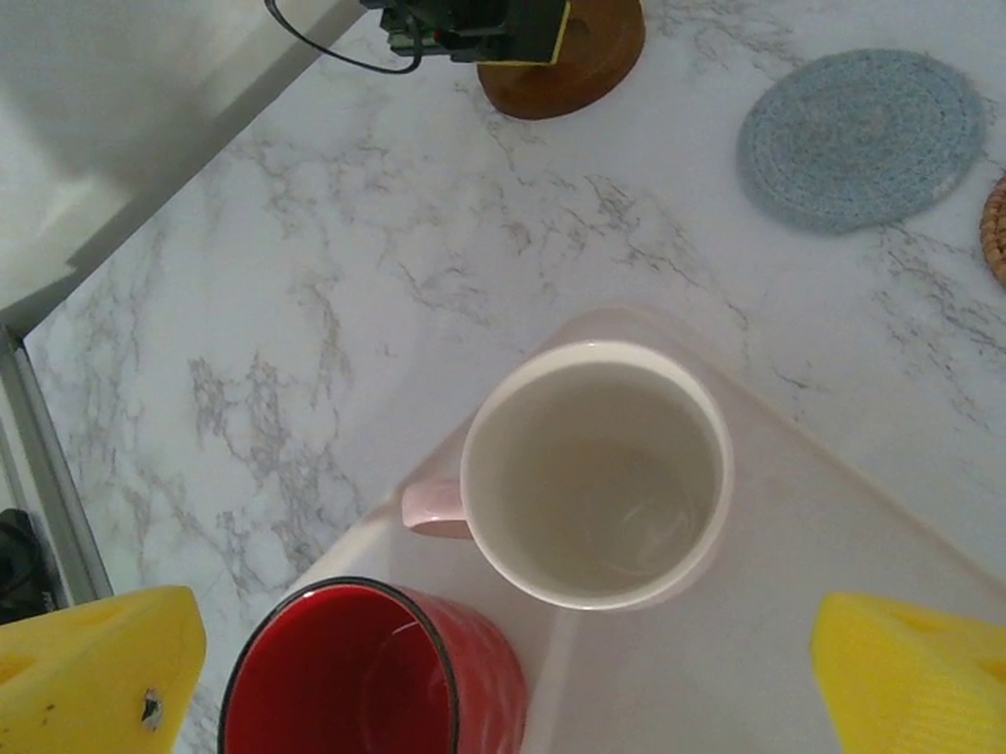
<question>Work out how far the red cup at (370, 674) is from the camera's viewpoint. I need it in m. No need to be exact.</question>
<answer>0.27 metres or so.</answer>
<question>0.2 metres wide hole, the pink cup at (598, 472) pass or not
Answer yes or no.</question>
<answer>yes</answer>
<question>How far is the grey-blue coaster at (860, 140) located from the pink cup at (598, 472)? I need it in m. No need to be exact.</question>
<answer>Straight line: 0.21 metres.</answer>
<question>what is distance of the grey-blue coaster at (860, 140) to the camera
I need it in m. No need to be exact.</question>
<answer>0.30 metres or so.</answer>
